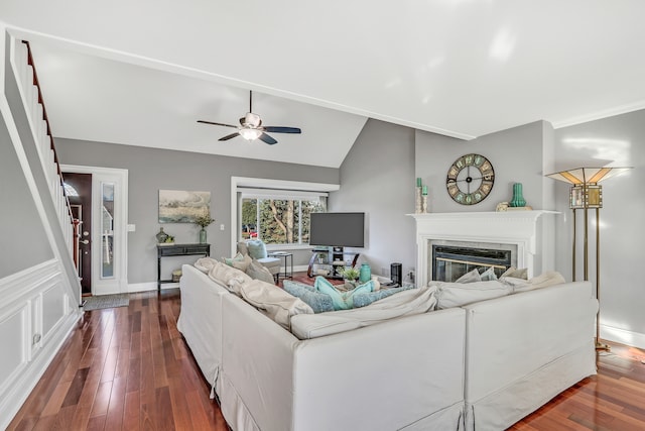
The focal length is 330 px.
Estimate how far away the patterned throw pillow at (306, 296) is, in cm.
182.5
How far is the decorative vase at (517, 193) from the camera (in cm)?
375.4
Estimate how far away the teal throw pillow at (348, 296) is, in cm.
192.7
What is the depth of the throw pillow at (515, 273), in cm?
258.2
